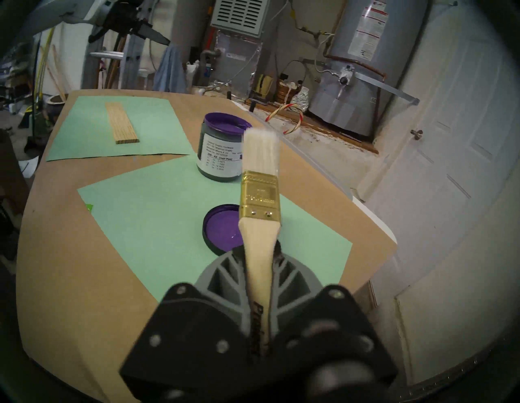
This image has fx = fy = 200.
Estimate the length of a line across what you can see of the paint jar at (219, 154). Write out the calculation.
Physical size ≈ 10.4 cm
Edge pixels: (214, 180), (229, 114)
Apparent size = √((229 - 214)² + (180 - 114)²) = 68 px
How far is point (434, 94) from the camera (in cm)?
103.9
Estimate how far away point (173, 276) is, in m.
0.163
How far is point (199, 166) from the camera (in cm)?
28.3
